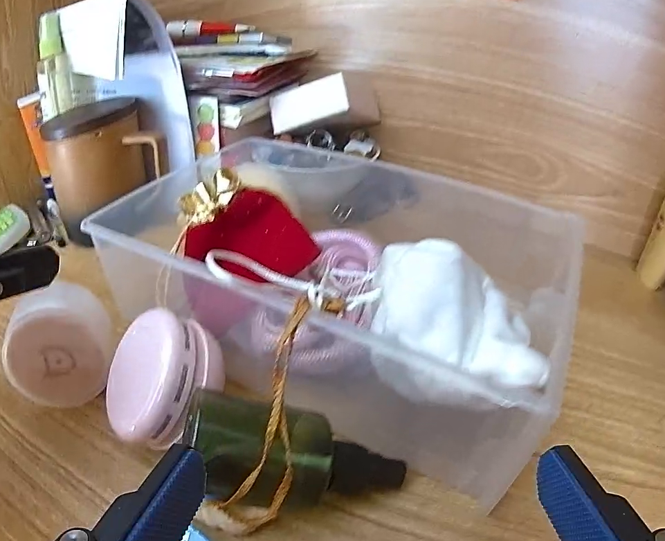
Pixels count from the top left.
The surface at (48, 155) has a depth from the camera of 0.292 metres.
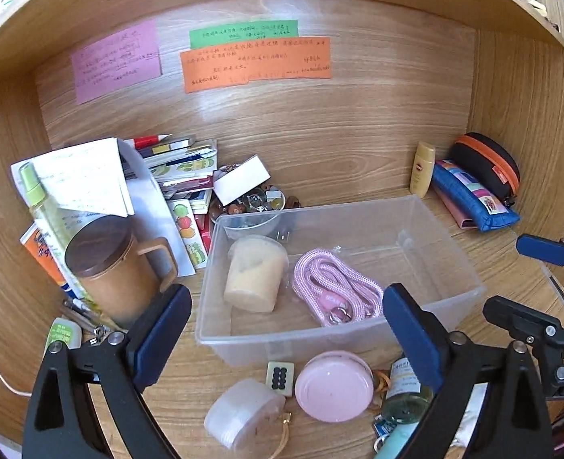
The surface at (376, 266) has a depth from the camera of 0.304 metres.
